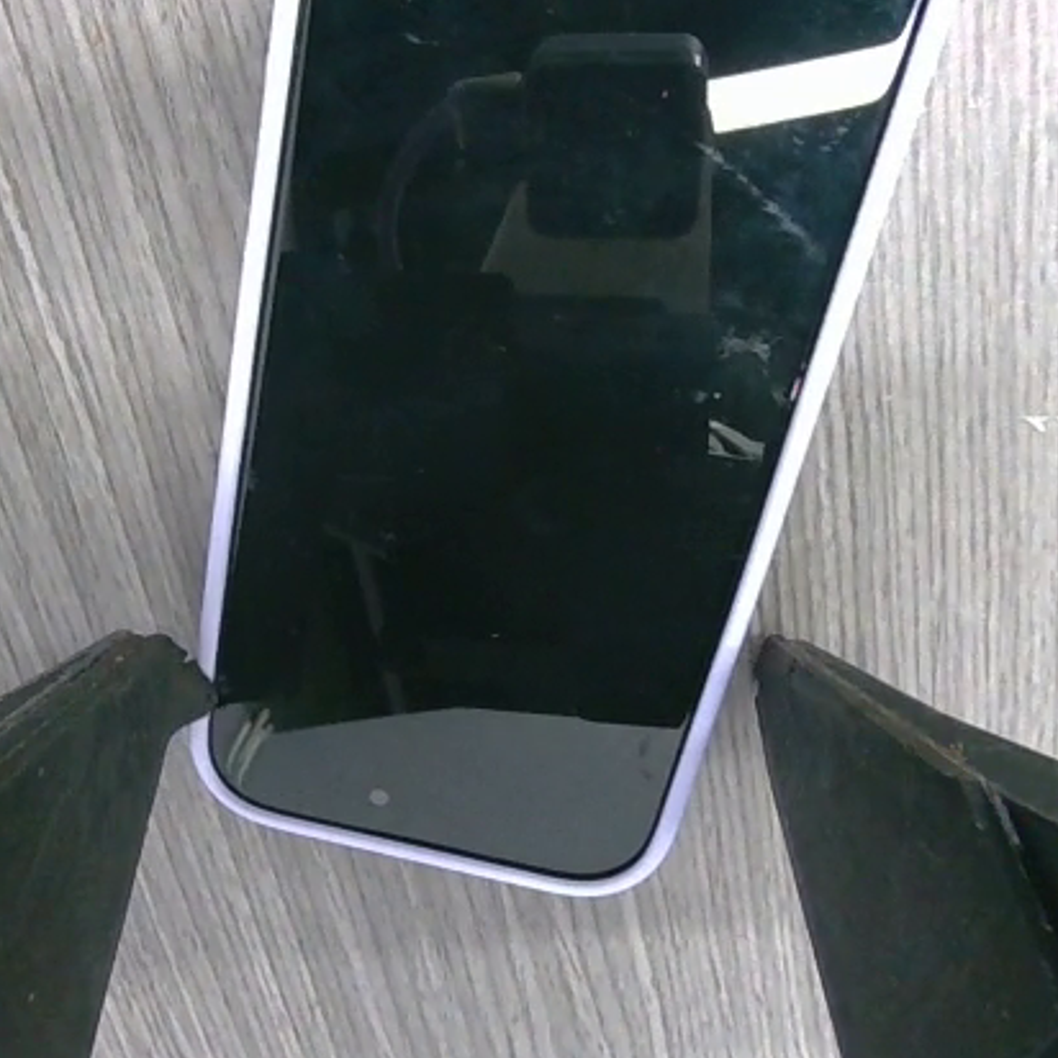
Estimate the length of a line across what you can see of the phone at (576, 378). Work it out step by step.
True size: about 7.7 cm
Endpoints: (234, 334), (817, 410)
Apparent size = sqrt((817 - 234)^2 + (410 - 334)^2) = 588 px
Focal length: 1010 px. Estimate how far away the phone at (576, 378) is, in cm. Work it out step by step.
Distance = focal length * true size / apparent size = 1010 * 7.7 / 588 = 13.2 cm
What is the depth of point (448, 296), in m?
0.129
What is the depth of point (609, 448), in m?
0.134
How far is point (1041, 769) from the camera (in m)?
0.094
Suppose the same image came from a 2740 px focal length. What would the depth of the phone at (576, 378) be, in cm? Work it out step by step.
Distance = focal length * true size / apparent size = 2740 * 7.7 / 588 = 35.9 cm
